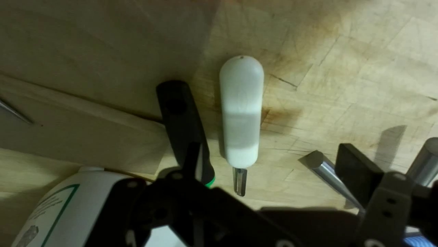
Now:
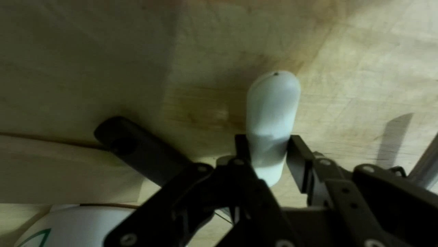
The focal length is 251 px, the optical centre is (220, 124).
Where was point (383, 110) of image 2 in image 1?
[379, 119]
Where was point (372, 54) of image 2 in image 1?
[371, 65]
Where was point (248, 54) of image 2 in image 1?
[267, 51]
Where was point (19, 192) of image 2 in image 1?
[59, 149]
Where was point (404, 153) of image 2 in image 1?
[397, 165]
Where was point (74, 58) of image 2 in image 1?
[133, 37]
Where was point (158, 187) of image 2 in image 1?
[175, 163]
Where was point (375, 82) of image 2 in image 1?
[372, 91]
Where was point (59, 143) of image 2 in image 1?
[103, 108]
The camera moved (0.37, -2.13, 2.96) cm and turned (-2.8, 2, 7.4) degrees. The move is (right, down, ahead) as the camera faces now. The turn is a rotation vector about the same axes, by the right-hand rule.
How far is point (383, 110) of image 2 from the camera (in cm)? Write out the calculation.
Match in image 1: (379, 119)
Lens distortion: small
Without the rotation = (379, 119) rotated by (2.8, -2, -7.4) degrees = (365, 87)
Shift in y = 87 - 110 = -23 px
Pixels from centre = 87 - 124 = -37 px
Depth = (focal length * move down - pixels from centre * move ahead) / shift = (251 * (-2.13) - (-37) * 2.96) / (-23) = (-534.63 - (-109.52)) / (-23) = -425.11 / (-23) = 18.5 cm
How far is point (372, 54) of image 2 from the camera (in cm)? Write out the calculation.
Match in image 1: (371, 65)
Lens distortion: small
Without the rotation = (371, 65) rotated by (2.8, -2, -7.4) degrees = (352, 35)
Shift in x = 352 - 372 = -20 px
Pixels from centre = 352 - 220 = 132 px
Depth = (focal length * move right - pixels from centre * move ahead) / shift = (251 * 0.37 - 132 * 2.96) / (-20) = (92.87 - 390.72) / (-20) = -297.85 / (-20) = 14.9 cm
